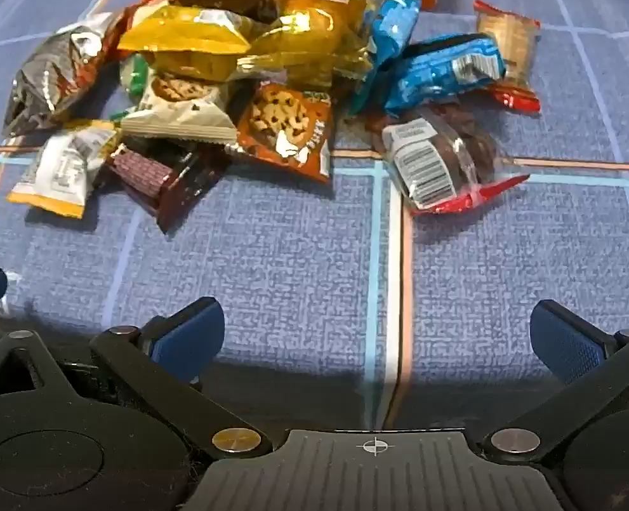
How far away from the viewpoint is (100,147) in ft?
0.975

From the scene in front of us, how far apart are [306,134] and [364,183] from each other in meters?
0.045

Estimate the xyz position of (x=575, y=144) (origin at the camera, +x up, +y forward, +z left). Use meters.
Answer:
(0.072, 0.277, -0.174)

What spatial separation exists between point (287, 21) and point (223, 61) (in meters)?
0.046

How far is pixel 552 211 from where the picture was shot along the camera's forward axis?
257 mm

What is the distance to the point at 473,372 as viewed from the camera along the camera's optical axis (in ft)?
0.739

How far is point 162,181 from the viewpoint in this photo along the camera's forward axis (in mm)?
262

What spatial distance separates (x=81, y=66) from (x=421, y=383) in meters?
0.313

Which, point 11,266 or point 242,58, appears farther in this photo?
point 11,266

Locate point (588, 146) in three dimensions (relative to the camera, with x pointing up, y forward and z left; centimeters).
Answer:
(7.0, 27.5, -18.3)

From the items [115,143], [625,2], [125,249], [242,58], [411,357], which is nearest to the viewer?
[411,357]

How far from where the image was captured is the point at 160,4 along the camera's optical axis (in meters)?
0.333

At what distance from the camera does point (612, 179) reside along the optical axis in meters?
0.260

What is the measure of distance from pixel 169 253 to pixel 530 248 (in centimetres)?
20.8

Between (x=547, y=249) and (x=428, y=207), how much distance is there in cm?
7.5

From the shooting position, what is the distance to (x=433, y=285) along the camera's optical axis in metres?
0.246

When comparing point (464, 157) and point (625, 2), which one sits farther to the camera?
point (625, 2)

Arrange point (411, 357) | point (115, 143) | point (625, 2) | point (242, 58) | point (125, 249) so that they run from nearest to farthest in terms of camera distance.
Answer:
point (411, 357)
point (242, 58)
point (125, 249)
point (115, 143)
point (625, 2)

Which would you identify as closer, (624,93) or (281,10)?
(281,10)

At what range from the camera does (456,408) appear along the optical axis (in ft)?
0.765

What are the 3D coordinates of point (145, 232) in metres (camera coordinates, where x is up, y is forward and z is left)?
(0.012, 0.279, 0.104)

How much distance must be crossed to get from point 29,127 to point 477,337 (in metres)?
0.349

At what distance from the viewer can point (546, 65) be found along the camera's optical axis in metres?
0.312
